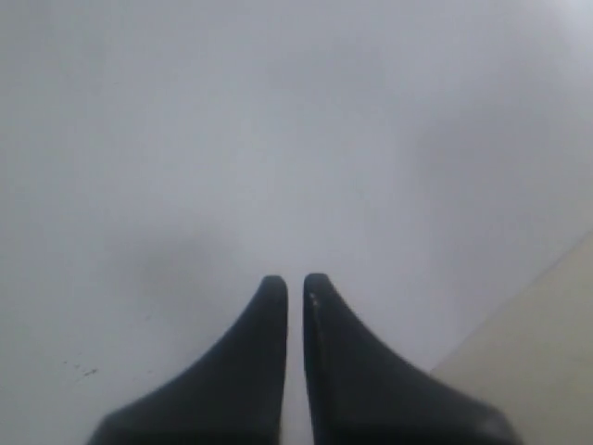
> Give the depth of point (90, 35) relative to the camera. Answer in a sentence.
The camera depth at point (90, 35) is 21.4 centimetres.
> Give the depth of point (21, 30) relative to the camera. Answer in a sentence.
The camera depth at point (21, 30) is 20.8 centimetres.
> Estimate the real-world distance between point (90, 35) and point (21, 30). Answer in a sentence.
Taking depth into account, point (90, 35) and point (21, 30) are 2.9 centimetres apart.
